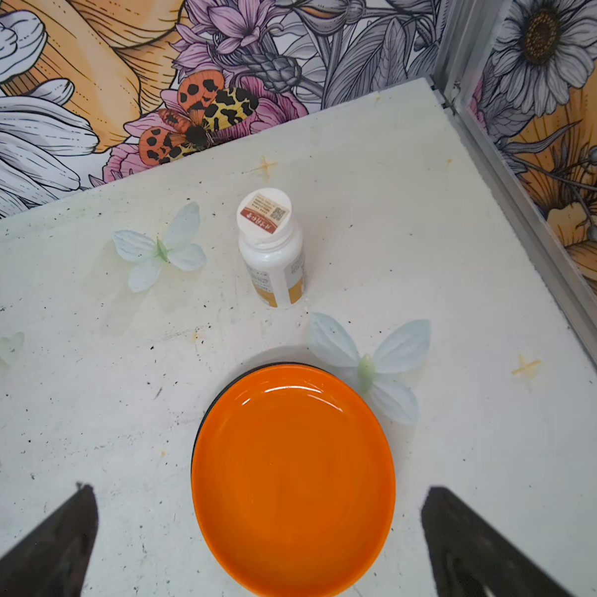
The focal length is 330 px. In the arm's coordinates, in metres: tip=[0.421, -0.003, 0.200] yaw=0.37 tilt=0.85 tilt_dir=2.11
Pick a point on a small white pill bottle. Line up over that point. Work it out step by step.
Small white pill bottle: pixel (271, 235)
Spot straight below the gripper: (300, 473)
Offset right in the image: about -0.006 m
Offset up in the image: about 0.141 m
Image right, in the arm's axes = (cos(yaw), sin(yaw)) = (cos(0.37), sin(0.37)) = (0.932, 0.362)
Image up, in the arm's axes = (-sin(yaw), cos(yaw)) = (-0.362, 0.932)
Move = offset right * image right + offset up * image up = -0.006 * (0.932, 0.362) + 0.141 * (-0.362, 0.932) = (-0.057, 0.129) m
Target = tip + move = (0.421, -0.003) + (-0.057, 0.129) = (0.364, 0.126) m
Distance to move = sqrt((-0.057)^2 + 0.129^2) = 0.141 m
Lined up to begin with (within 0.02 m)? 0.141 >= 0.02, so no
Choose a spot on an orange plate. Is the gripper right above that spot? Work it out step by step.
Orange plate: pixel (291, 469)
Spot straight below the gripper: (300, 473)
Offset right in the image: about -0.007 m
Offset up in the image: about 0.003 m
Image right, in the arm's axes = (cos(yaw), sin(yaw)) = (cos(0.37), sin(0.37)) = (0.932, 0.362)
Image up, in the arm's axes = (-sin(yaw), cos(yaw)) = (-0.362, 0.932)
Move = offset right * image right + offset up * image up = -0.007 * (0.932, 0.362) + 0.003 * (-0.362, 0.932) = (-0.008, 0.000) m
Target = tip + move = (0.421, -0.003) + (-0.008, 0.000) = (0.413, -0.003) m
Distance to move = sqrt((-0.008)^2 + 0.000^2) = 0.008 m
Lined up (within 0.02 m)? 0.008 < 0.02, so yes
